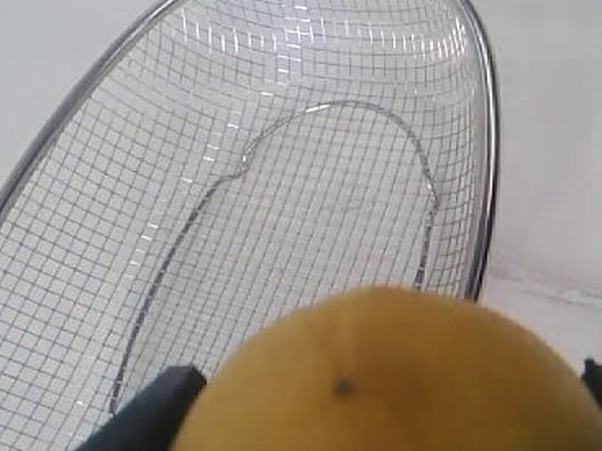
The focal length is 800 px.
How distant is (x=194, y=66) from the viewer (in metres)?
0.387

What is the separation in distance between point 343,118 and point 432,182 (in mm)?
59

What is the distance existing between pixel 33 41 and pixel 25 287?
211mm

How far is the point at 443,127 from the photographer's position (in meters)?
0.343

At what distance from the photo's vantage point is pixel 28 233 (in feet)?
1.213

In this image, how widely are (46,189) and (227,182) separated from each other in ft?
0.258

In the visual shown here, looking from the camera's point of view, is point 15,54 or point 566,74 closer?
point 566,74

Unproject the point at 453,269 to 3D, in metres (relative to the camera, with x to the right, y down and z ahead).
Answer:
(0.061, 0.018, 0.321)

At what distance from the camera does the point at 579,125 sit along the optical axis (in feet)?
1.071

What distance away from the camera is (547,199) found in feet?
1.046

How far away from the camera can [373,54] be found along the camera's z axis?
360 millimetres

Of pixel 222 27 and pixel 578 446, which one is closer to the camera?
pixel 578 446

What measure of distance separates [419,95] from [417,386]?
0.932 ft

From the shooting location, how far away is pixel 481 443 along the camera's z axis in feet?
0.257

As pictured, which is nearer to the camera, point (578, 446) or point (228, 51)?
point (578, 446)

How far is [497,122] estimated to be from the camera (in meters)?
0.269

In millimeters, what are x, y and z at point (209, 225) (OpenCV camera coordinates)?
(-43, 0, 383)

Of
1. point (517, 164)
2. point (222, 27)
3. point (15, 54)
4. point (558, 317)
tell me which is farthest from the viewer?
point (15, 54)

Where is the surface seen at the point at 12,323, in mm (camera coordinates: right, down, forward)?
(-122, 42, 363)

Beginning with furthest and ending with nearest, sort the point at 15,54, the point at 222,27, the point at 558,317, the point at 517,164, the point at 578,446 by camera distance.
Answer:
1. the point at 15,54
2. the point at 222,27
3. the point at 517,164
4. the point at 558,317
5. the point at 578,446

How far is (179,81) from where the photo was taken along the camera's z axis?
1.276ft

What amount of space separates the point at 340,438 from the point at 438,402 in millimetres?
10
